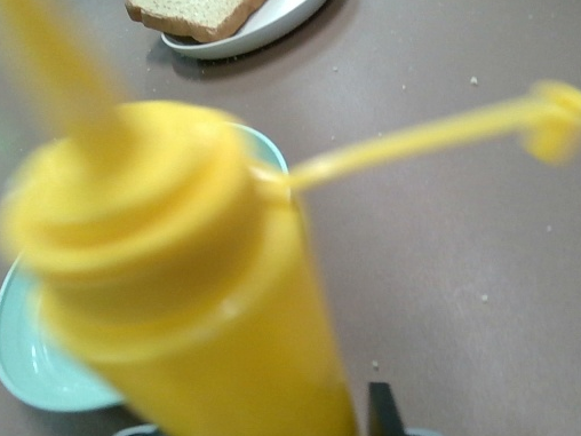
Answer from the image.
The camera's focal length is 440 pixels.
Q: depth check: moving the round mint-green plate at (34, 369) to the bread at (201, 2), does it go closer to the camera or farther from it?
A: Farther.
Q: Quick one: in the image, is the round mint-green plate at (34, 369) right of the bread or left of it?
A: Left.
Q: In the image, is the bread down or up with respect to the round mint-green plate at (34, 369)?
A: Up.
